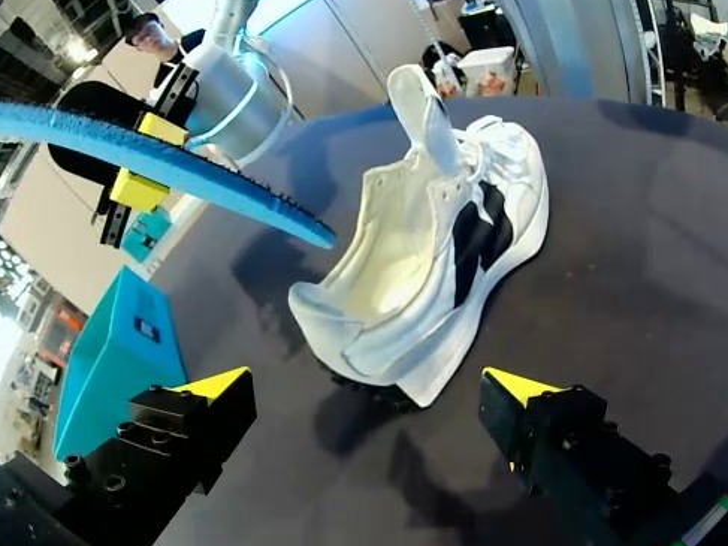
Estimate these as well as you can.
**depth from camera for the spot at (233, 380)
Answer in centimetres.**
Approx. 9.0 centimetres.

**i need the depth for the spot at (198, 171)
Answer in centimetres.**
Approx. 6.9 centimetres.

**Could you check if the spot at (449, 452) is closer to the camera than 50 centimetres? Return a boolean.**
True

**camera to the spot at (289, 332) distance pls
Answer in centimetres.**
Approx. 35.1 centimetres.

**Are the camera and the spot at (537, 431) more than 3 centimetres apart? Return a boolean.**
True

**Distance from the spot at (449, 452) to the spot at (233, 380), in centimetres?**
Approx. 16.7 centimetres.

